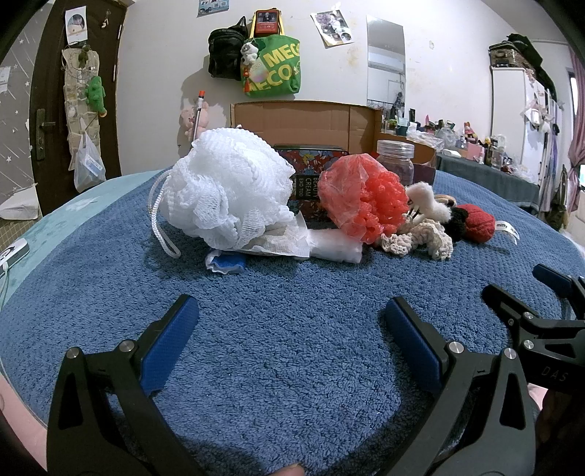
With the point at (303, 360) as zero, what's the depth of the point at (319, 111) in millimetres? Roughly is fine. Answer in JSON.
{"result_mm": 400}
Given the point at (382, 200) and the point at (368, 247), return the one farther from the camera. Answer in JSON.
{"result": "point at (368, 247)"}
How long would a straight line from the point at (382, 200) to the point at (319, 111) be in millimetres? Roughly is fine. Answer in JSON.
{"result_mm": 449}
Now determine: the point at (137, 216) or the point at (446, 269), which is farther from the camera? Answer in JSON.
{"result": "point at (137, 216)"}
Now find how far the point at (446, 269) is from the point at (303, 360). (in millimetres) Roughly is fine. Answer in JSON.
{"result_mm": 123}
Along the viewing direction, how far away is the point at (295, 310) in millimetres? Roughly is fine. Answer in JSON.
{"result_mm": 108}
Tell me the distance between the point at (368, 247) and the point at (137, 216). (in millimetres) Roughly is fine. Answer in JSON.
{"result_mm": 230}
